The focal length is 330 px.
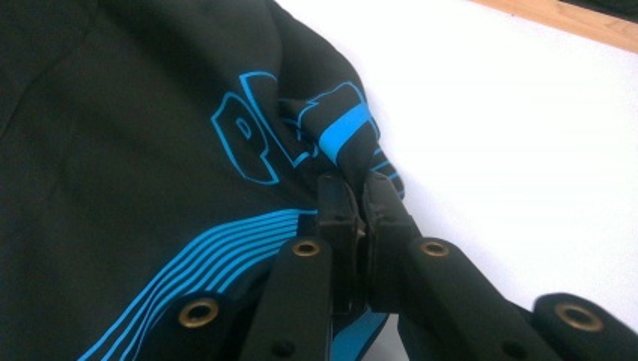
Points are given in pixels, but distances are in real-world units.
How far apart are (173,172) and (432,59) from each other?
215 millimetres

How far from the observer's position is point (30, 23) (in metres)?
0.238

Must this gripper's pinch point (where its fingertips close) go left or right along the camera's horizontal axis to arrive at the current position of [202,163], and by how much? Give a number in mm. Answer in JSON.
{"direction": "left", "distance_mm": 76}

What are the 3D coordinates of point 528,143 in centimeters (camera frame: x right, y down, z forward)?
(14.1, -2.5, 21.9)

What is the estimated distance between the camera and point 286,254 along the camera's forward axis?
0.234 ft

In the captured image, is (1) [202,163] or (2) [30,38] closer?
(1) [202,163]

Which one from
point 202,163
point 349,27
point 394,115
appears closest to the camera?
point 202,163

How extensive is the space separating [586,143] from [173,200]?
0.264 m

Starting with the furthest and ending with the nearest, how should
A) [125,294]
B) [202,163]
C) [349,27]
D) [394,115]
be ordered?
[349,27] > [394,115] > [202,163] > [125,294]

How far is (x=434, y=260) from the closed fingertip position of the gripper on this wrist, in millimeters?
47

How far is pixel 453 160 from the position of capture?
0.688ft

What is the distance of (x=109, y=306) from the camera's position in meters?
0.149

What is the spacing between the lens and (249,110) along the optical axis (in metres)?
0.185

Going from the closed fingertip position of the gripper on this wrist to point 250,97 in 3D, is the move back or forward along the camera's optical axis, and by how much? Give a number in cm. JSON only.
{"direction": "forward", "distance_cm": 7.0}

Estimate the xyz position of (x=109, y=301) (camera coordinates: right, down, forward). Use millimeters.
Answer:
(-97, 57, 151)

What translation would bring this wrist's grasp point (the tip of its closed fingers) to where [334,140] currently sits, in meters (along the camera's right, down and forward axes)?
(-0.002, -0.024, 0.032)

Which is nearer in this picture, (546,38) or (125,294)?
(125,294)

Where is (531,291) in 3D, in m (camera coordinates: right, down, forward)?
(0.108, 0.056, 0.164)

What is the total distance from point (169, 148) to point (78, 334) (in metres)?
0.102

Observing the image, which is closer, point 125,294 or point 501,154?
point 125,294

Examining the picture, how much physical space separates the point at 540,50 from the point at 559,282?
0.210 meters

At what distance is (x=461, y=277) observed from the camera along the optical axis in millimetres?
64

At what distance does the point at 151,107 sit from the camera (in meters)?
0.208

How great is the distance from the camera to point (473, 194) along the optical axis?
0.640 feet

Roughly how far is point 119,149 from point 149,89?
0.047 metres

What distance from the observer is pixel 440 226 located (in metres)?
0.184
